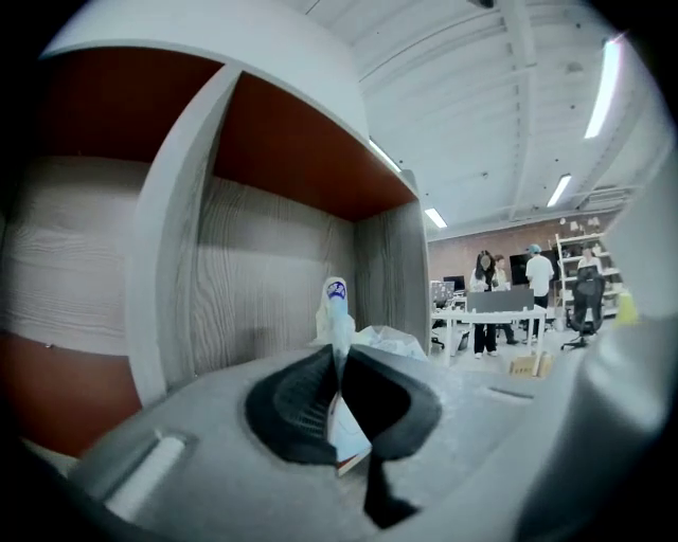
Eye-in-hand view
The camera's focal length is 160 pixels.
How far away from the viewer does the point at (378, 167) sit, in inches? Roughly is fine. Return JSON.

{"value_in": 6}

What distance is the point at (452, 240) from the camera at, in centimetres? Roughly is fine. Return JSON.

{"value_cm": 399}

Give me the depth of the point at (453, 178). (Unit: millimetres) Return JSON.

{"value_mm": 2138}

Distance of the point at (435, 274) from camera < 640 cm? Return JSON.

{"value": true}

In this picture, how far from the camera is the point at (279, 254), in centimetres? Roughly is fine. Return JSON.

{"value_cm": 20}

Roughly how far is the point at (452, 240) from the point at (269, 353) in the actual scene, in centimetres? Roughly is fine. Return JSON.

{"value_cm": 515}

